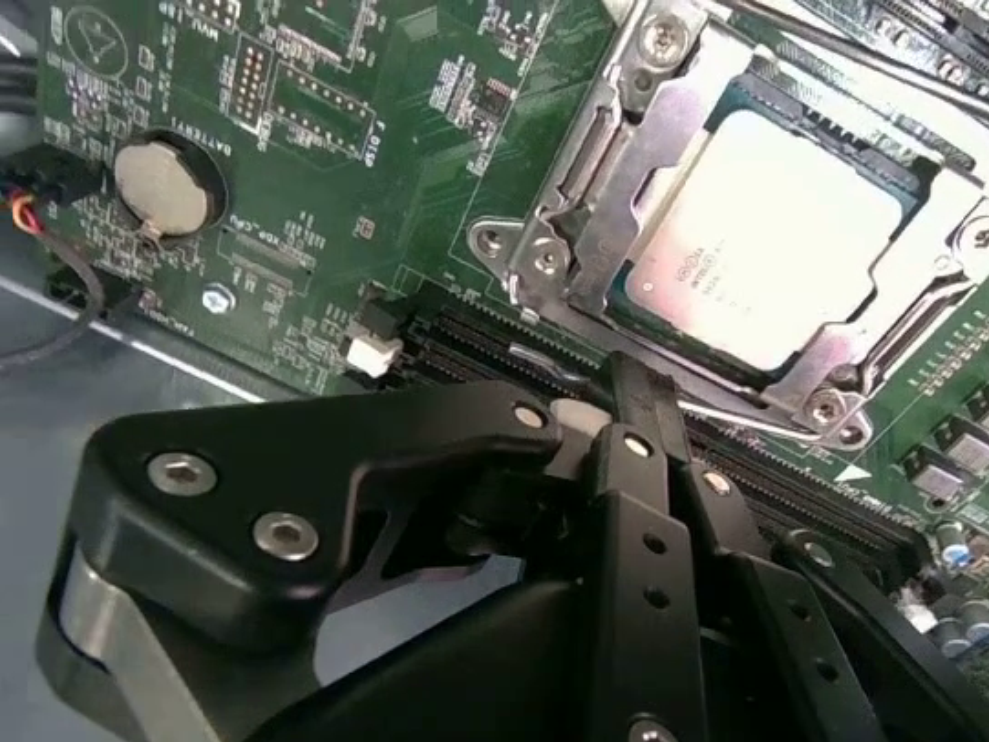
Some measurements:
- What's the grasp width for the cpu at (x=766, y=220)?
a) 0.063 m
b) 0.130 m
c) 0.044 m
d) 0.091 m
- c) 0.044 m
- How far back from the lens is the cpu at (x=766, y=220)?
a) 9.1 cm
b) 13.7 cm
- b) 13.7 cm
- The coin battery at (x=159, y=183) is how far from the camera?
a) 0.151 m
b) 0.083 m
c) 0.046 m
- a) 0.151 m
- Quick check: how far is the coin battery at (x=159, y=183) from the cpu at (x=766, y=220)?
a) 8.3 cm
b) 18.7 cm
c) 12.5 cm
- c) 12.5 cm
